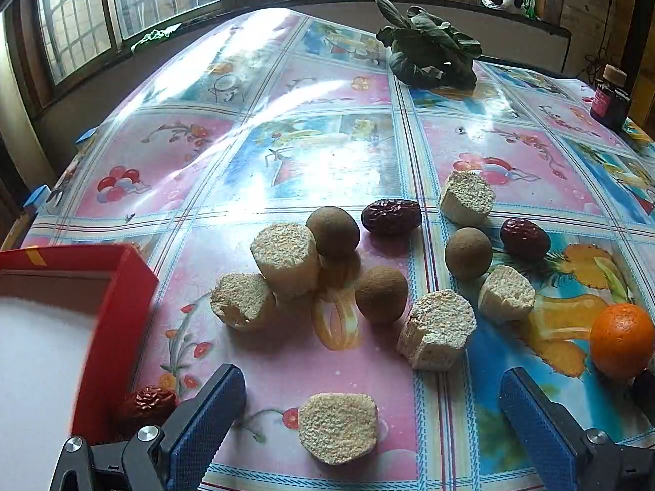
A ruler laid along the beige chunk at pixel 438,327 would read about 1.3 in.
The beige chunk at pixel 438,327 is roughly 0.9 in across.
The breadth of the dark date at pixel 391,217 is about 0.7 in.
The physical length of the dark date at pixel 391,217 comes to roughly 1.2 in.
Comparing how far the dark date at pixel 391,217 and the orange at pixel 622,334 are from the camera, the nearer is the orange.
As the crow flies, the beige chunk at pixel 438,327 to the dark date at pixel 391,217 is 2.5 in.
